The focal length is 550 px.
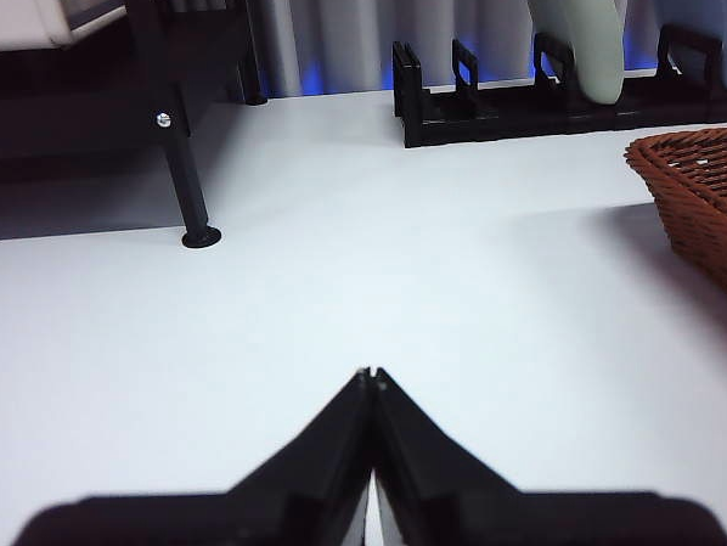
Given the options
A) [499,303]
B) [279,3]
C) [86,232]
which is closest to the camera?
[499,303]

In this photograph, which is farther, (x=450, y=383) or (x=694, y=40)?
(x=694, y=40)

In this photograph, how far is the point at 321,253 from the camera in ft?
1.284

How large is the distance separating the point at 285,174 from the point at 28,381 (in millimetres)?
285

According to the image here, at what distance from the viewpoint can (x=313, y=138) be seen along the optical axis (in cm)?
59.8

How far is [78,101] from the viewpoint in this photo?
1.113ft

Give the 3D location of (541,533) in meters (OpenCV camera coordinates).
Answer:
(0.017, 0.025, 0.052)

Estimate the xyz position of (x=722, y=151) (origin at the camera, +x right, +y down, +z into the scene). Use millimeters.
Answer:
(235, -80, 359)

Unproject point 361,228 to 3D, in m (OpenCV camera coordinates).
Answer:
(-0.001, -0.034, 0.420)

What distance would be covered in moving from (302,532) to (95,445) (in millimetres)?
235

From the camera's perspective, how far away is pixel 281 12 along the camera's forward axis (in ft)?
2.220

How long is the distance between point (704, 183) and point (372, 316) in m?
0.237

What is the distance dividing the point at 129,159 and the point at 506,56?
493 mm

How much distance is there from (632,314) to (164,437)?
0.256 metres

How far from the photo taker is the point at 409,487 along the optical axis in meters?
0.080

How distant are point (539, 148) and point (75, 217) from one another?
0.420 meters

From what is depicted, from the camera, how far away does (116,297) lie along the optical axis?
36.0 centimetres

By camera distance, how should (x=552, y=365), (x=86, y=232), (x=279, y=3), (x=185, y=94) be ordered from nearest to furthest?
(x=552, y=365) → (x=185, y=94) → (x=86, y=232) → (x=279, y=3)

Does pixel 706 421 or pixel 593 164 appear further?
pixel 593 164

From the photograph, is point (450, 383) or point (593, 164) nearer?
point (450, 383)

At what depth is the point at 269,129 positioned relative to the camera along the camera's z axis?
2.073 feet

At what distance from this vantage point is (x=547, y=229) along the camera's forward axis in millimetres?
400

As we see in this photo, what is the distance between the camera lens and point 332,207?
0.453 m
